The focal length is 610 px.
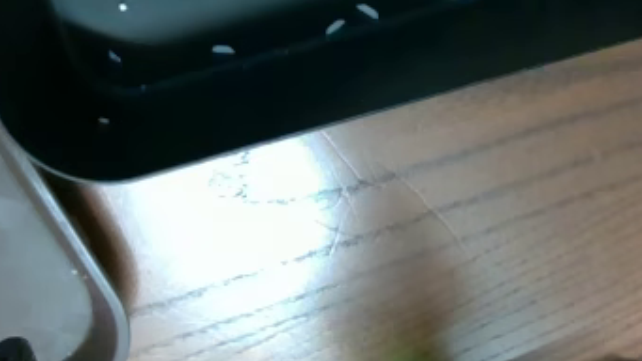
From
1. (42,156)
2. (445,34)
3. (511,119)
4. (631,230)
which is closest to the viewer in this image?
(42,156)

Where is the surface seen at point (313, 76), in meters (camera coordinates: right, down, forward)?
(-0.002, -0.031, 0.179)

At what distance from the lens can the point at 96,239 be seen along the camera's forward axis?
21.6cm

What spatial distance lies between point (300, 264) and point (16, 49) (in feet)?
0.403

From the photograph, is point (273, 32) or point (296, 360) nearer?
point (273, 32)

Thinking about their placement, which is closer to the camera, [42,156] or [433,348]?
[42,156]

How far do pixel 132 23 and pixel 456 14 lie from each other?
9.8 cm

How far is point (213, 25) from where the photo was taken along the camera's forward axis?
18.3 cm

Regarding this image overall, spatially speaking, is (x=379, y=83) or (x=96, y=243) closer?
(x=379, y=83)

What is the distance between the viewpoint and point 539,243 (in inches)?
9.68

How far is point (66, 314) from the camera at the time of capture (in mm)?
229

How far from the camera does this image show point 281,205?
22.0 centimetres

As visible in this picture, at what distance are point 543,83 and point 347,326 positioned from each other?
0.123 meters

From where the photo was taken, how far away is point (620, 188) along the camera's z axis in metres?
0.238

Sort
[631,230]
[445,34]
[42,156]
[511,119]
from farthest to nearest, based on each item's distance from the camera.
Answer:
[631,230] → [511,119] → [445,34] → [42,156]

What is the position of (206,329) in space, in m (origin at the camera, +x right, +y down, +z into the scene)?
(-0.045, 0.059, 0.243)

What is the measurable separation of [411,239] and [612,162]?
0.270ft

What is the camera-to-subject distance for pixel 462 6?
18.9cm

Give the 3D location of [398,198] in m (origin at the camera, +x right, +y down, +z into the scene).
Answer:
(0.029, 0.006, 0.226)

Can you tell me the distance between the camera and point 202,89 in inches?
7.37

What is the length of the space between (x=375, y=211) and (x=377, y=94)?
73 mm

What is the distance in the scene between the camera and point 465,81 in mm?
159

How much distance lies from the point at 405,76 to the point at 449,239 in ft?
0.300
